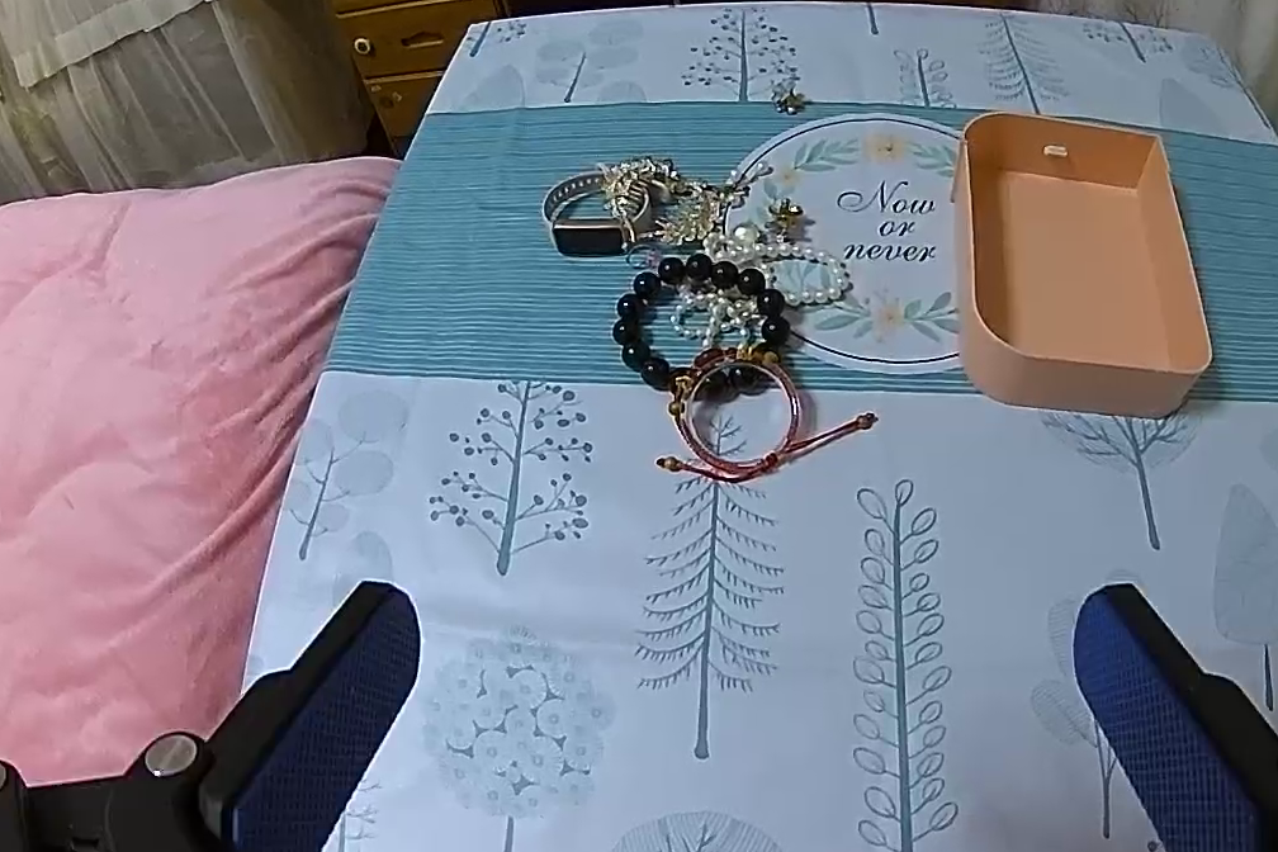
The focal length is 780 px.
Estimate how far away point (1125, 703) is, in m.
0.092
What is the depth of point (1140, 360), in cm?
39.1
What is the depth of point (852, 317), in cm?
41.6
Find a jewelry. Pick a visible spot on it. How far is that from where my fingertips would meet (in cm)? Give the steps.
Where the fingertips would meet: at (735, 573), depth ~ 13.1 cm
Jewelry: at (724, 365), depth ~ 39.1 cm
Forward = object depth - fingertip depth = 39.1 - 13.1 = 26.0 cm
Right of the fingertips ~ -0.6 cm
Down from the fingertips ~ -3.7 cm
Total distance = sqrt(forward**2 + right**2 + down**2) = sqrt(26.0**2 + (-0.6)**2 + (-3.7)**2) = 26.3 cm
